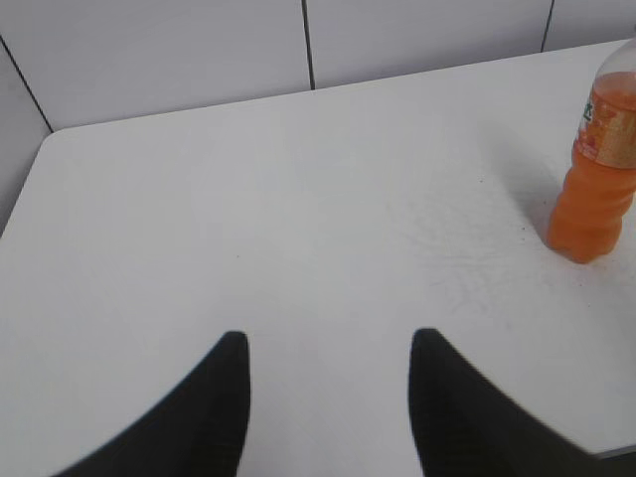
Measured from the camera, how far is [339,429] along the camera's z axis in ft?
1.190

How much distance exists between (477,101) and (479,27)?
0.163m

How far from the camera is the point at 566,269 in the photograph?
0.452m

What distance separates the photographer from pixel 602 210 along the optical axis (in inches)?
16.71

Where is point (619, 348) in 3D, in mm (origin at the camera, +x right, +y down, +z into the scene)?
(239, 100, 391)

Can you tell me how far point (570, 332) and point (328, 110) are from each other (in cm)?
42.7

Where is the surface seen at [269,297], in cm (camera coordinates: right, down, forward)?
(-4.5, 7.0, 45.7)

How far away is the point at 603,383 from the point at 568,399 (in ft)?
0.107

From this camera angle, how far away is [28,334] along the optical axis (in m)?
0.453

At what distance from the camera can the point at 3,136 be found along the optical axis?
2.067 feet

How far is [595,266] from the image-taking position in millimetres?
452

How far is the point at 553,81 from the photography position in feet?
2.269

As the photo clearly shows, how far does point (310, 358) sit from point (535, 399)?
17.4cm

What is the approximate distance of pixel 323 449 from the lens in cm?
35.3

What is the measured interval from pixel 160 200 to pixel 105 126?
0.219 m

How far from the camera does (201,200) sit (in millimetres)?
572

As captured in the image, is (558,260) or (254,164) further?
(254,164)

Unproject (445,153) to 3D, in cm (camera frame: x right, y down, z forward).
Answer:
(15.5, -8.4, 59.5)

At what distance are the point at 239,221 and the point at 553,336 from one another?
0.324 metres

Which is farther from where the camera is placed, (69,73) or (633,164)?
(69,73)

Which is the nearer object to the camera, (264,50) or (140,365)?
(140,365)
